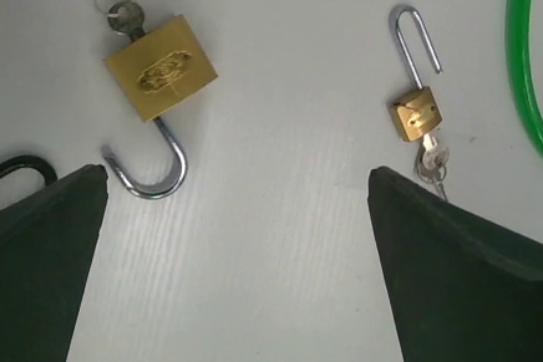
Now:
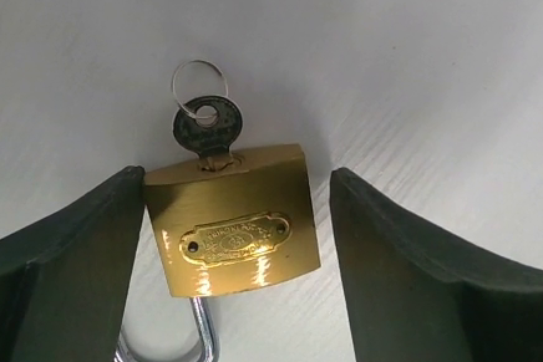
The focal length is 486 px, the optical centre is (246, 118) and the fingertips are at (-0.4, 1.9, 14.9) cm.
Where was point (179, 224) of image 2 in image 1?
[132, 73]
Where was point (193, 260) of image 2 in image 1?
[146, 91]
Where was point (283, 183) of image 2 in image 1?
[178, 33]
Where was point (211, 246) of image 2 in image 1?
[153, 79]
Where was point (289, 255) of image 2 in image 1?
[197, 70]
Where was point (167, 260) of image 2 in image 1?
[133, 99]
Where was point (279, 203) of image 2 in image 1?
[180, 44]
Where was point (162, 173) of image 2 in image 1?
[113, 55]
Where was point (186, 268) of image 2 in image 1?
[144, 98]
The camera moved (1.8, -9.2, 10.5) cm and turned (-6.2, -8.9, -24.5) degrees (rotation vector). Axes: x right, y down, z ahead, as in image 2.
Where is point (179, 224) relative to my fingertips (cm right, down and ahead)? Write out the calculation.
Match in image 1: (132, 73)
Lens distortion: small
Without the rotation = (132, 73) rotated by (6.2, 8.9, 24.5) degrees = (246, -6)
Disparity in y = -6 - 224 = -230 px
Pixels from centre = -6 - 118 = -124 px
Depth = (focal length × move down - pixels from centre × move ahead) / disparity = (486 × (-9.2) - (-124) × 10.5) / (-230) = (-4471.2 - (-1302)) / (-230) = -3169.2 / (-230) = 13.8 cm
Right of the camera = (x - centre x) × depth / focal length = (179 - 246) × 13.8 / 486 = -1.9 cm
Down from the camera = (y - centre y) × depth / focal length = (224 - 118) × 13.8 / 486 = 3.0 cm
From the fingertips = (right, down, depth) - fingertips = (-1.9, 3.0, 13.8) - (-0.4, 1.9, 14.9) = (-1.5, 1.1, -1.1) cm
Would the fingertips close on that exact spot? yes
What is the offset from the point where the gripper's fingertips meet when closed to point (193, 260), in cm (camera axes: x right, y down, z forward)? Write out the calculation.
Match in image 1: (146, 91)
Lens distortion: small
Without the rotation = (146, 91) rotated by (6.2, 8.9, 24.5) degrees = (251, 17)
Disparity in y = 17 - 260 = -243 px
Pixels from centre = 17 - 118 = -101 px
Depth = (focal length × move down - pixels from centre × move ahead) / disparity = (486 × (-9.2) - (-101) × 10.5) / (-243) = (-4471.2 - (-1060.5)) / (-243) = -3410.7 / (-243) = 14.0 cm
Right of the camera = (x - centre x) × depth / focal length = (193 - 246) × 14.0 / 486 = -1.5 cm
Down from the camera = (y - centre y) × depth / focal length = (260 - 118) × 14.0 / 486 = 4.1 cm
From the fingertips = (right, down, depth) - fingertips = (-1.5, 4.1, 14.0) - (-0.4, 1.9, 14.9) = (-1.1, 2.2, -0.9) cm
Would the fingertips close on that exact spot? yes
